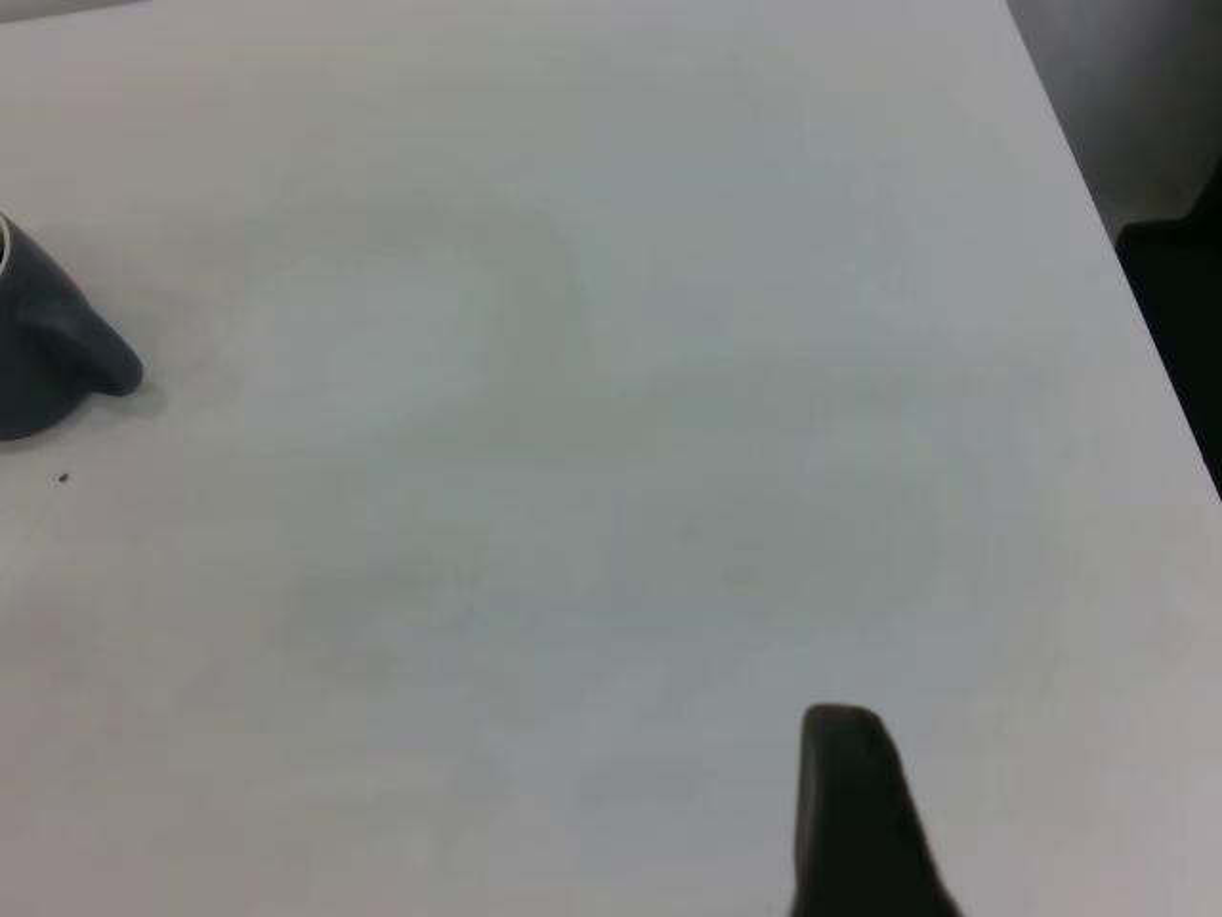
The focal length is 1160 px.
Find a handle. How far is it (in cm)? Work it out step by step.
Position in the image: (111, 367)
Endpoints: (69, 358), (102, 319)
Span in pixels = √((102 − 69)² + (358 − 319)²) = 51 px
Actual span ≈ 2.3 cm
Depth = focal length × actual span ÷ span in pixels = 1160 × 2.3 ÷ 51 = 52.3 cm
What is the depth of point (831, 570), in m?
0.508
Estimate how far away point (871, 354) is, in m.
0.563
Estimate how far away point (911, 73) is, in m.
0.655
